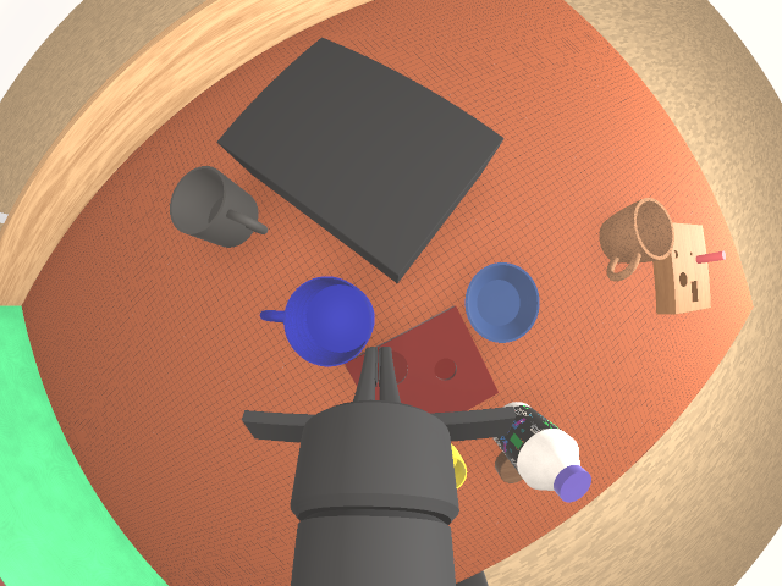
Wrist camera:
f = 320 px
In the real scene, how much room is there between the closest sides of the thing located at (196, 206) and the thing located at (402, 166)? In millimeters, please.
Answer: 21
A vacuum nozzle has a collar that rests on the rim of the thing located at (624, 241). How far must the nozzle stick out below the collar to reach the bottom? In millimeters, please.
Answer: 79
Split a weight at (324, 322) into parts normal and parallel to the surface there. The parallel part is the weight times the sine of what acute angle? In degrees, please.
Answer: 0
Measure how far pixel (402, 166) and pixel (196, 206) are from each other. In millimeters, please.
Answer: 253
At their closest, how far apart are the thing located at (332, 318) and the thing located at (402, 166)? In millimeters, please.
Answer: 29
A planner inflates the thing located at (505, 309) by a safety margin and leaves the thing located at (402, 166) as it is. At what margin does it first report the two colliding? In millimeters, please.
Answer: 61
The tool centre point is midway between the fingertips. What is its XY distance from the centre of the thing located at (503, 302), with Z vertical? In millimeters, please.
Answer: 129
